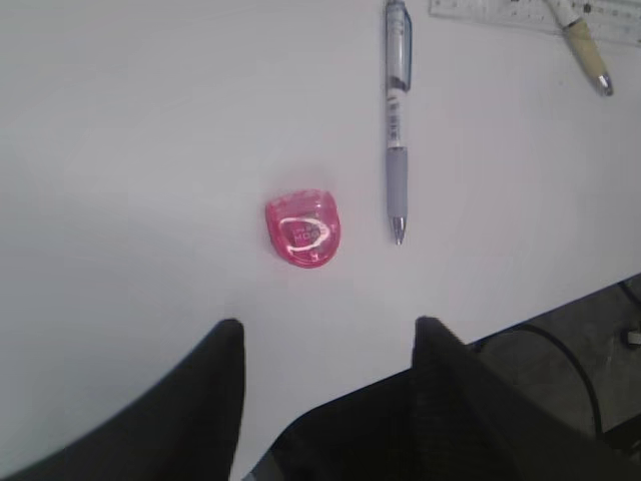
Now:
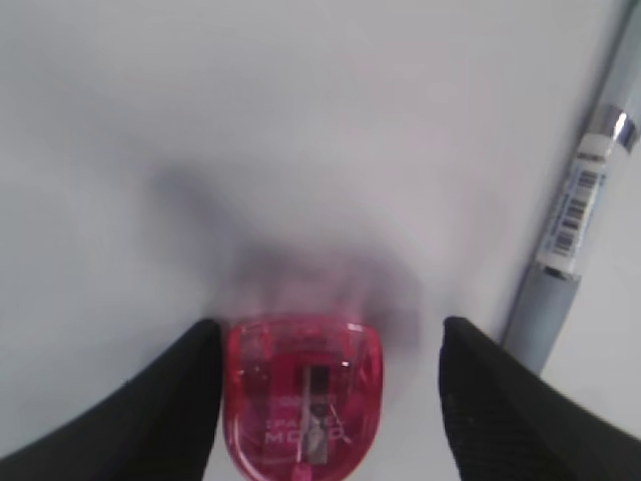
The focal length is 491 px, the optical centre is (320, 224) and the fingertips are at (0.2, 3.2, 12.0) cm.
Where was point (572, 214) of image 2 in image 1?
[393, 122]
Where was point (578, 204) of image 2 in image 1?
[393, 117]
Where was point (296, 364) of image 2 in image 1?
[298, 206]
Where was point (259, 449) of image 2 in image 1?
[293, 244]
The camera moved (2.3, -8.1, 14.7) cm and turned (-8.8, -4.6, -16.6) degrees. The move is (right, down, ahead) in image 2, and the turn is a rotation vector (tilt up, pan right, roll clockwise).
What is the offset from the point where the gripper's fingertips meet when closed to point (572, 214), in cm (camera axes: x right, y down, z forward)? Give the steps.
Same point in image 1: (393, 122)
Lens distortion: small
Without the rotation = (393, 122) rotated by (8.8, 4.6, 16.6) degrees = (477, 72)
Parallax in y = 72 − 214 = -142 px
Pixels from centre = 72 − 224 = -152 px
Depth = (focal length × move down − pixels from centre × move ahead) / parallax = (491 × (-8.1) − (-152) × 14.7) / (-142) = (-3977.1 − (-2234.4)) / (-142) = -1742.7 / (-142) = 12.3 cm
Right of the camera = (x − centre x) × depth / focal length = (572 − 320) × 12.3 / 491 = 6.3 cm
Down from the camera = (y − centre y) × depth / focal length = (214 − 224) × 12.3 / 491 = -0.3 cm
From the fingertips = (right, down, depth) − fingertips = (6.3, -0.3, 12.3) − (0.2, 3.2, 12.0) = (6.1, -3.5, 0.3) cm
Would closing now pinch that exact spot? no
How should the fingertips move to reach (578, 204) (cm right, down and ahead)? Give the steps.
Same point in image 1: (393, 117)
Lens distortion: small
Without the rotation = (393, 117) rotated by (8.8, 4.6, 16.6) degrees = (478, 66)
Parallax in y = 66 − 204 = -138 px
Pixels from centre = 66 − 224 = -158 px
Depth = (focal length × move down − pixels from centre × move ahead) / parallax = (491 × (-8.1) − (-158) × 14.7) / (-138) = (-3977.1 − (-2322.6)) / (-138) = -1654.5 / (-138) = 12.0 cm
Right of the camera = (x − centre x) × depth / focal length = (578 − 320) × 12.0 / 491 = 6.3 cm
Down from the camera = (y − centre y) × depth / focal length = (204 − 224) × 12.0 / 491 = -0.5 cm
From the fingertips = (right, down, depth) − fingertips = (6.3, -0.5, 12.0) − (0.2, 3.2, 12.0) = (6.1, -3.7, 0.0) cm
Would closing now pinch that exact spot? no
